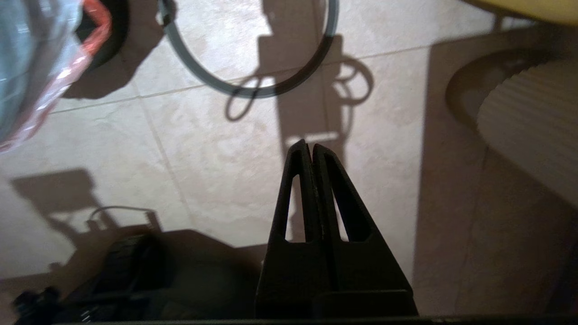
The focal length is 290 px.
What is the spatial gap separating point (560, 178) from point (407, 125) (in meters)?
0.246

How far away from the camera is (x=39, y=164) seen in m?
0.535

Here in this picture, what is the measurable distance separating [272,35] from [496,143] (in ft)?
1.195

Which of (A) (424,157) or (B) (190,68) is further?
(A) (424,157)

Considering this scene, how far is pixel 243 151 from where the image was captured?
1.781 ft

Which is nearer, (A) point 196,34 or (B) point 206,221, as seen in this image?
(A) point 196,34

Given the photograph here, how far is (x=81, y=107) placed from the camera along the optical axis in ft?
1.592

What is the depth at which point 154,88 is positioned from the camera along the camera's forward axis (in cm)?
47.7

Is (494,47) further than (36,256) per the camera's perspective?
No

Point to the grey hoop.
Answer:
(253, 85)

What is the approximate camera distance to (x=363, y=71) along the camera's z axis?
0.478m

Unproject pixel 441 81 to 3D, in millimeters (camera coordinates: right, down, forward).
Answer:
(261, -143, 493)

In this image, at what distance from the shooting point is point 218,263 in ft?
2.205

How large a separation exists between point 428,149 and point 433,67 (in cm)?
15.8

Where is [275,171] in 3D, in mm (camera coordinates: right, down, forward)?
(-26, 14, 567)

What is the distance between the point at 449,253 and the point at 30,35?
82.8cm

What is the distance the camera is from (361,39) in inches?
17.78

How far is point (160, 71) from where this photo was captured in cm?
46.4
